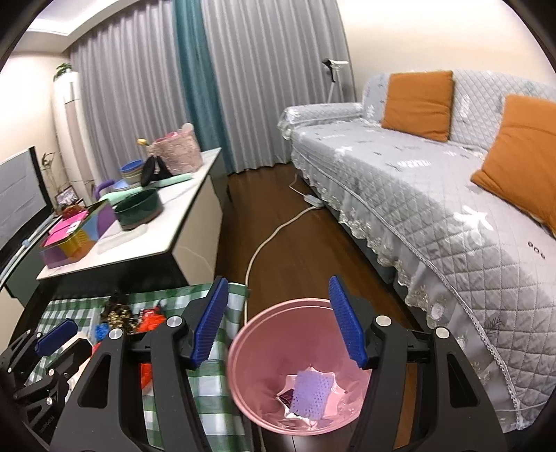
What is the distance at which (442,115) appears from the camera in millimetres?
709

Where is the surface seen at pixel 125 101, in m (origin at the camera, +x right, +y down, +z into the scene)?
(-1.603, -1.340, 1.522)

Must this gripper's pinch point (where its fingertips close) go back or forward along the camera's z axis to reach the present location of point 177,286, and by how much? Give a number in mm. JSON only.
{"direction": "forward", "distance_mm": 280}

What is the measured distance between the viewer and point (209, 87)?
1674 millimetres

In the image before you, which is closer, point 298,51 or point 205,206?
point 205,206

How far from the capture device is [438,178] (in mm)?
420

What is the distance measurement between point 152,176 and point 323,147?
0.742 m

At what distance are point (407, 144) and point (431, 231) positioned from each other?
570 mm

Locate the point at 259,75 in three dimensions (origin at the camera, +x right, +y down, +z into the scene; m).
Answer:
(-0.178, -1.508, 1.720)

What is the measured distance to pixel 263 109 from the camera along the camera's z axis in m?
1.908

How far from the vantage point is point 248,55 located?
1.584 m

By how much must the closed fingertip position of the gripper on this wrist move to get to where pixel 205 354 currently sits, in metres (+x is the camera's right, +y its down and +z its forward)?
(-0.030, 0.014, -0.058)

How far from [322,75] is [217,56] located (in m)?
1.096

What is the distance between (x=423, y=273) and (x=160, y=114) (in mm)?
2376

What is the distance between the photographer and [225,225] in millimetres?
1284

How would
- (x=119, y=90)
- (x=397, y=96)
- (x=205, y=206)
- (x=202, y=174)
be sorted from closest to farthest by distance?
1. (x=205, y=206)
2. (x=202, y=174)
3. (x=397, y=96)
4. (x=119, y=90)

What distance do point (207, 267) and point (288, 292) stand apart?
0.319m

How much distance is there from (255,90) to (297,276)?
6.090ft

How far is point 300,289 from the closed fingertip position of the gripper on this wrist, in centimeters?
67.0

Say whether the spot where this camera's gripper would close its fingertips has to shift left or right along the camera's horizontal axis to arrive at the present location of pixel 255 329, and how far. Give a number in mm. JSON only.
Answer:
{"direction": "left", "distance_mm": 41}

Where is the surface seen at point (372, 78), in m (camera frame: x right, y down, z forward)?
(0.780, -1.233, 1.304)

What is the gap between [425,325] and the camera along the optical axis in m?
0.434

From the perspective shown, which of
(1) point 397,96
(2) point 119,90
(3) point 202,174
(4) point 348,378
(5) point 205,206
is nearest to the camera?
(4) point 348,378

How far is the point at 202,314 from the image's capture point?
0.271 feet

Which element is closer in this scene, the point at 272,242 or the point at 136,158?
the point at 272,242

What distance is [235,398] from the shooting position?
0.762ft
